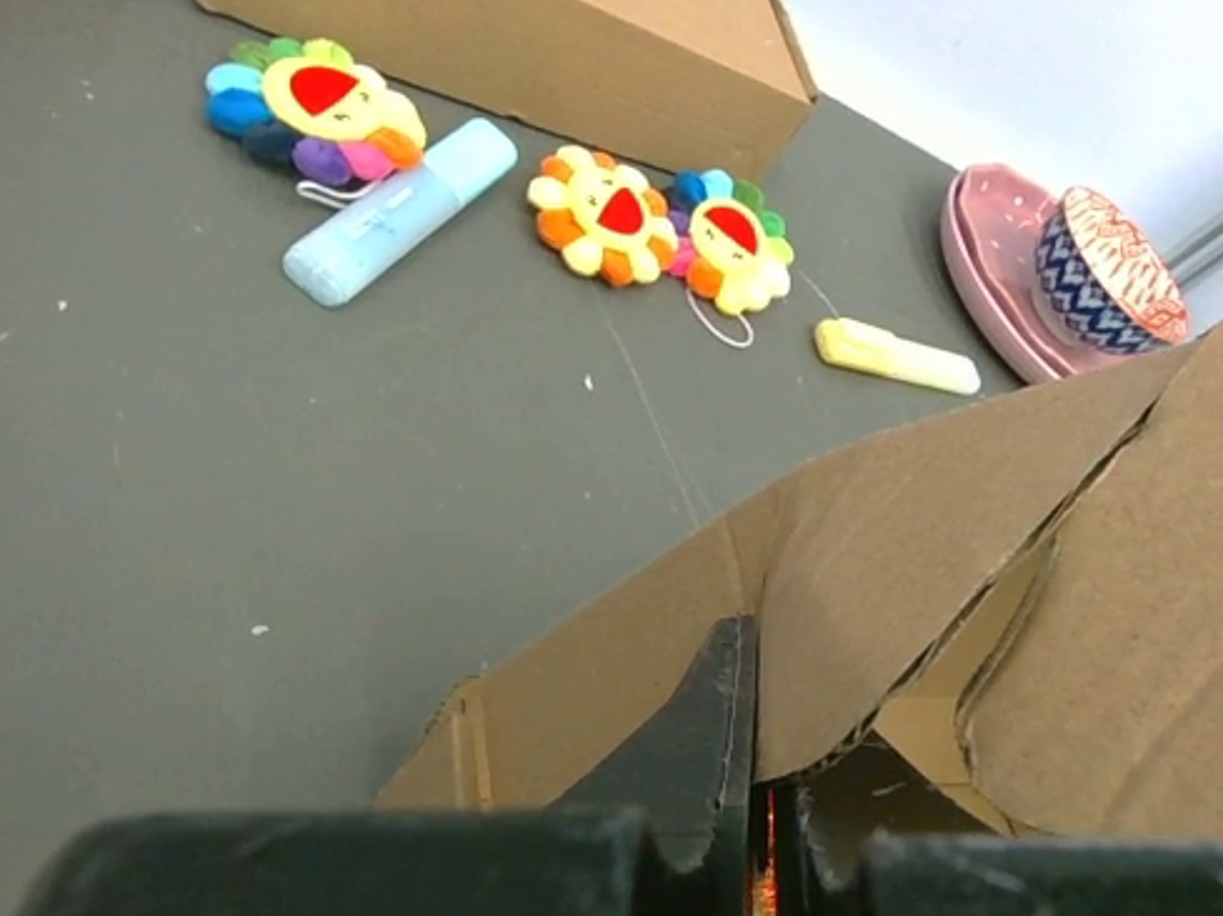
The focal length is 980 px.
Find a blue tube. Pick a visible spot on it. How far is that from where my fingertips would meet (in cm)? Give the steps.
Where the fingertips would meet: pixel (764, 646), depth ≈ 14.9 cm
Blue tube: pixel (371, 236), depth ≈ 32.6 cm
Ahead = object depth - fingertip depth = 32.6 - 14.9 = 17.7 cm
Right of the fingertips ≈ -13.1 cm
Down from the fingertips ≈ -11.4 cm
Distance = sqrt(ahead^2 + right^2 + down^2) = sqrt(17.7^2 + (-13.1)^2 + (-11.4)^2) = 24.8 cm
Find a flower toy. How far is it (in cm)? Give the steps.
Pixel: (603, 216)
Opposite edges: (545, 160), (660, 275)
Apparent span = sqrt((660 - 545)^2 + (275 - 160)^2) = 163 px
Actual span ≈ 6.5 cm
Distance from the camera = focal length * actual span / apparent span = 980 * 6.5 / 163 = 39.1 cm
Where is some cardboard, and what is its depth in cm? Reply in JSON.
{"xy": [1209, 586], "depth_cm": 8.3}
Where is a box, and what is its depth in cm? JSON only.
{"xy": [636, 41], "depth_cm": 41.1}
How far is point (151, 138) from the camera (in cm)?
30.9
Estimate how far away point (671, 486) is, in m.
0.379
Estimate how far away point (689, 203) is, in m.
0.451
